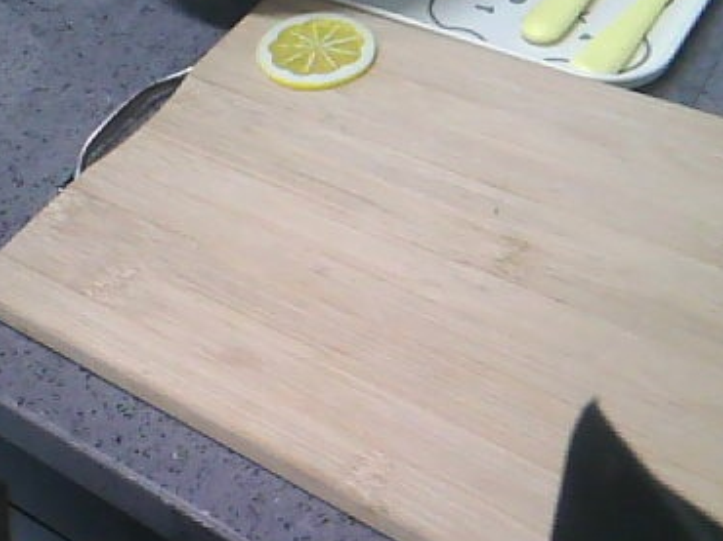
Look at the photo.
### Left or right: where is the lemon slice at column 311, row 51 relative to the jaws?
right

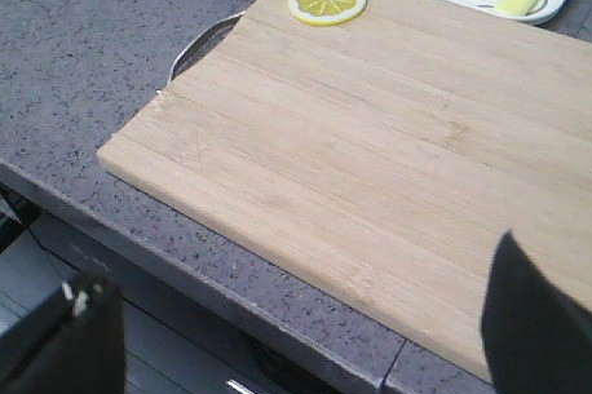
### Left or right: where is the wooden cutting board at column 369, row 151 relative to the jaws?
right

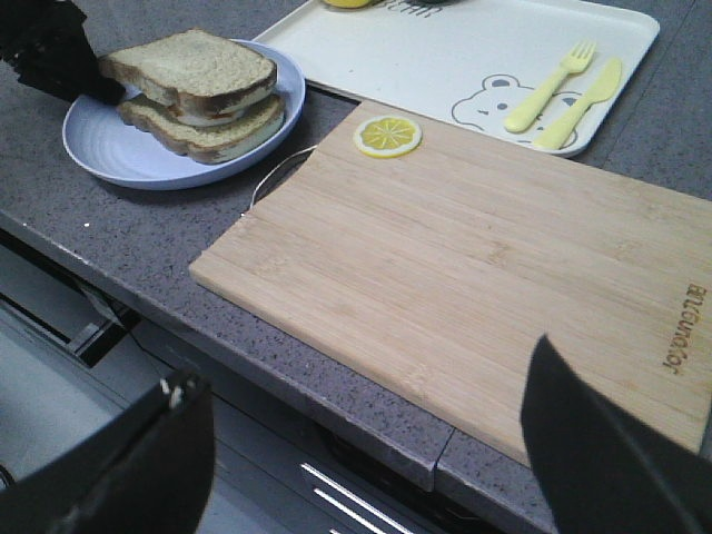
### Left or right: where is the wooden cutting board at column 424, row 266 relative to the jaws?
right

